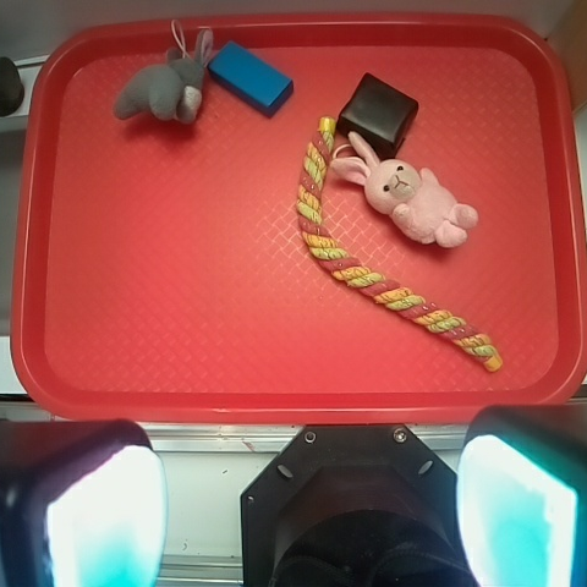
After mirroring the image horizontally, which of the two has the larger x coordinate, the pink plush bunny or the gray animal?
the gray animal
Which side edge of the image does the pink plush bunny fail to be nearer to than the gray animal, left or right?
left
